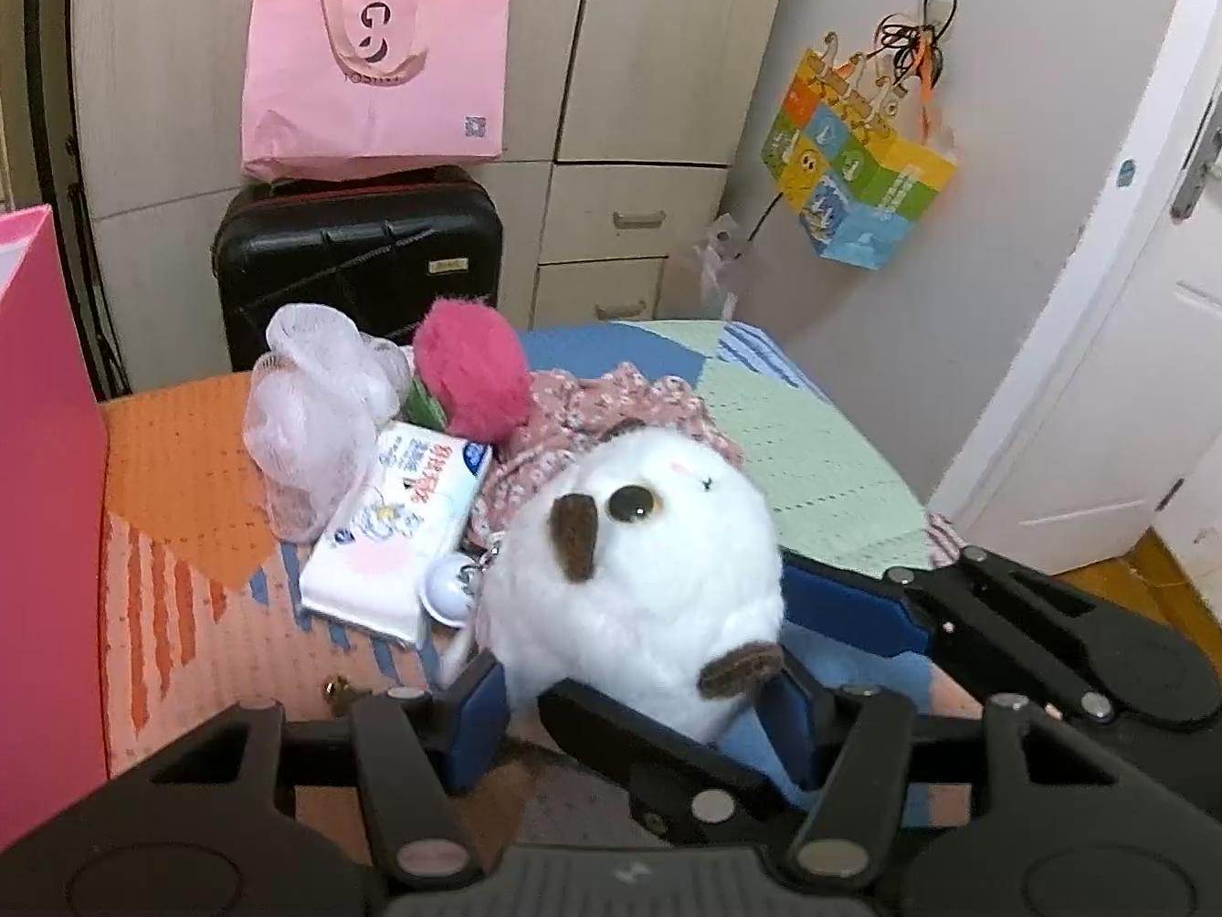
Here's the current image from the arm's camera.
* **the door/the pink pompom farther from lens:** The door
* **the pink bag/the tissue pack farther from lens:** The pink bag
* **the white plush toy/the black suitcase farther from lens:** The black suitcase
* **the pink pompom span across:** 37 mm
